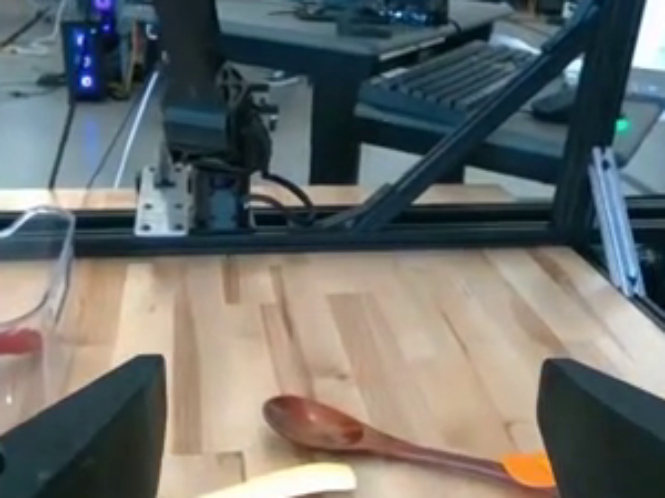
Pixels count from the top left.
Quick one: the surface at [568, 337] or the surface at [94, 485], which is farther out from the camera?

The surface at [568, 337].

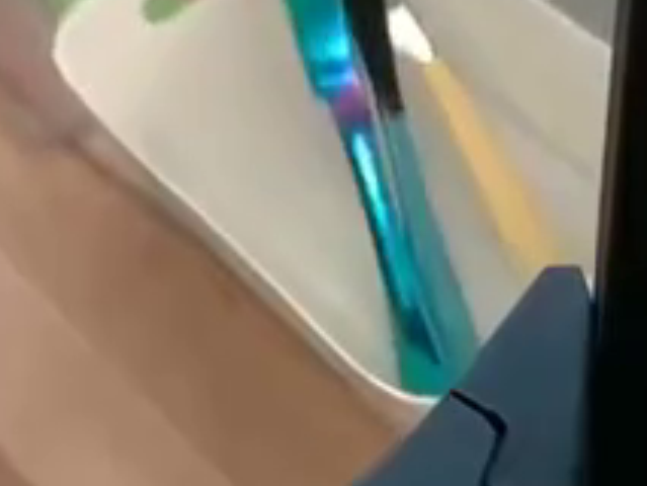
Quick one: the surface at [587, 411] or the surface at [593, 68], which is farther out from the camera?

The surface at [593, 68].

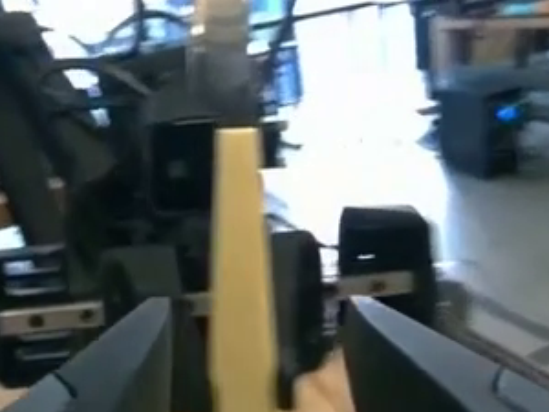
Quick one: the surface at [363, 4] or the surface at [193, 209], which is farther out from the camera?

The surface at [363, 4].

